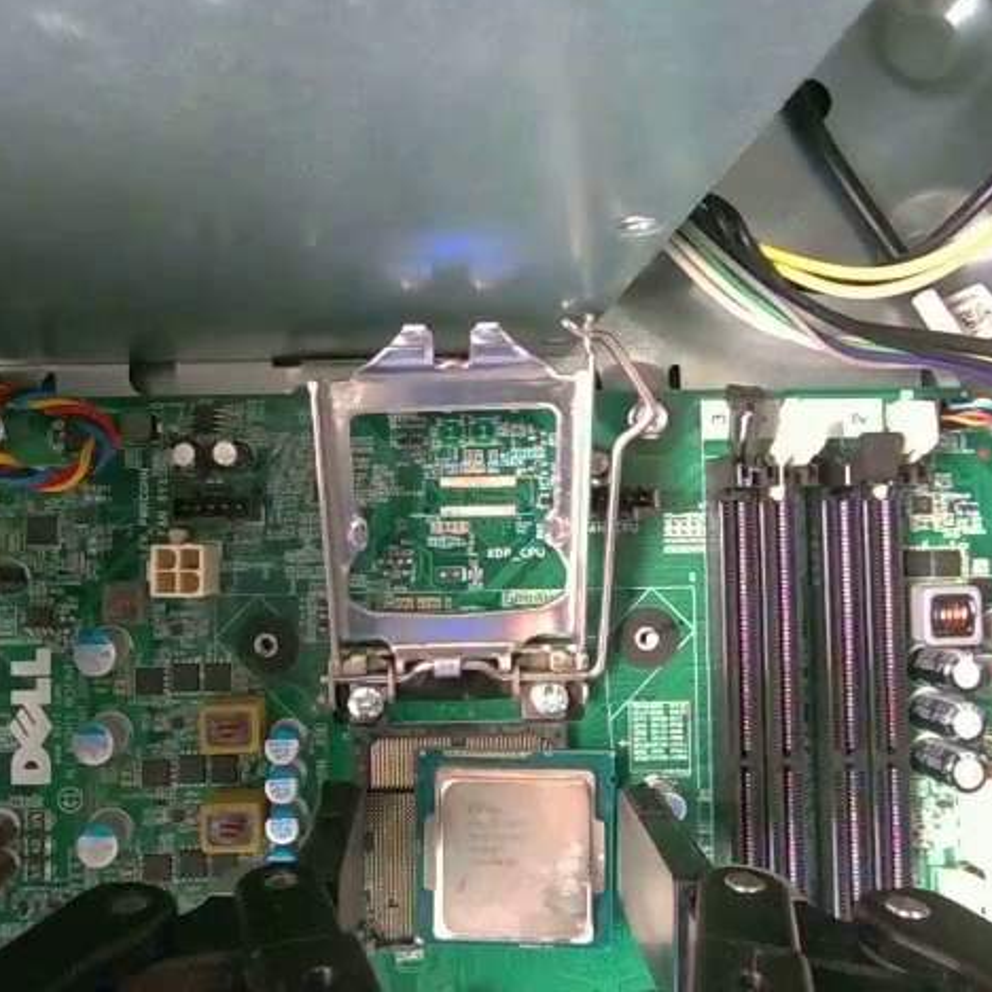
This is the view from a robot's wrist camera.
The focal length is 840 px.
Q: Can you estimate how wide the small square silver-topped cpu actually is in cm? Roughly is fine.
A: 3 centimetres
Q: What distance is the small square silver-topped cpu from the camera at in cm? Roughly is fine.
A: 16 centimetres
